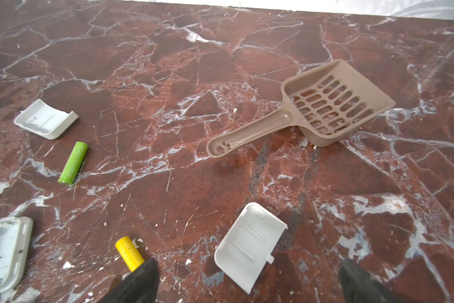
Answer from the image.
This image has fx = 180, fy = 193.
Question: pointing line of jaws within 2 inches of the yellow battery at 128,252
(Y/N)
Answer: N

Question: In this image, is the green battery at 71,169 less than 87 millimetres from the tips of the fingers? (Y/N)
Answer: N

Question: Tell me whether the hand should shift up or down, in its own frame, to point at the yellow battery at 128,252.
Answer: down

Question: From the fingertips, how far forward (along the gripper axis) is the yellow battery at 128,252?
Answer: 4.0 centimetres

